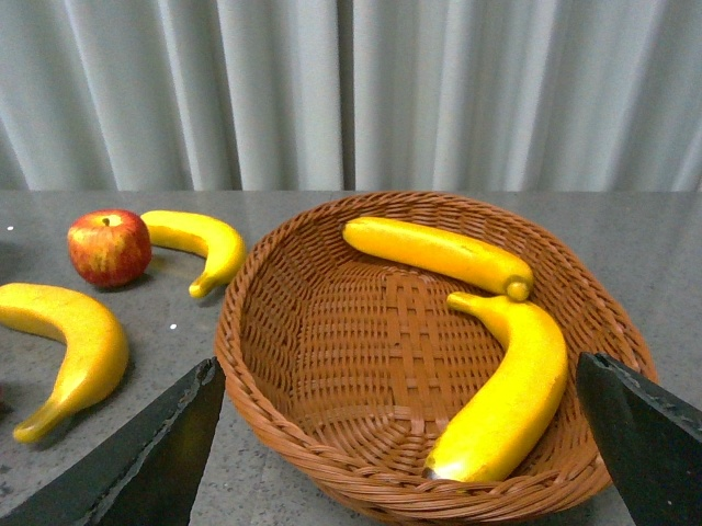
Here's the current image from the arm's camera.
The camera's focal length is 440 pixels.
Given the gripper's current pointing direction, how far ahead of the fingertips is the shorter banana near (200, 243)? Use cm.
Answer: 33.0 centimetres
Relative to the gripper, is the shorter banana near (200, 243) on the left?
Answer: Yes
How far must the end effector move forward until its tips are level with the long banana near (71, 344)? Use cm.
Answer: 16.0 centimetres
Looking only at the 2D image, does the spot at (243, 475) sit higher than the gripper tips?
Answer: No
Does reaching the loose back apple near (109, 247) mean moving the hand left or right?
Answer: Left
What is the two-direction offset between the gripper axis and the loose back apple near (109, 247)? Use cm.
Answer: Left by 23.1 centimetres, then down by 11.3 centimetres
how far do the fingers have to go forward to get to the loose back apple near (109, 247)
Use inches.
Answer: 10.9 inches
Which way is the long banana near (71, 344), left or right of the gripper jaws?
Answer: Left
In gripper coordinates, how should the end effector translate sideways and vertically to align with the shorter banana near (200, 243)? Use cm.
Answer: Left by 16.7 centimetres, then down by 13.6 centimetres
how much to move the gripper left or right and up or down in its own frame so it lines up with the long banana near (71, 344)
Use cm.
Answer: Left by 20.5 centimetres, then down by 12.9 centimetres
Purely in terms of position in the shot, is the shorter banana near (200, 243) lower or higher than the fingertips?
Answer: Higher
